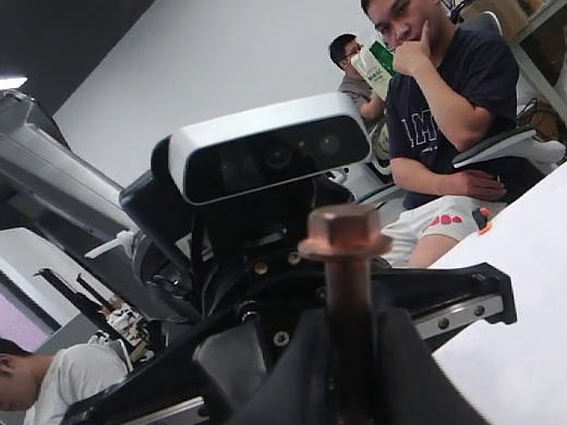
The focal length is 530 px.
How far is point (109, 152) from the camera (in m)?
3.76
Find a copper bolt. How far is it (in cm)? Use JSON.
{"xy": [345, 237], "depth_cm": 9.8}
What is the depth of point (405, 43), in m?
1.38
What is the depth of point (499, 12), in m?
2.05
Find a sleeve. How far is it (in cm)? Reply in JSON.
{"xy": [487, 84], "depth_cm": 130.7}
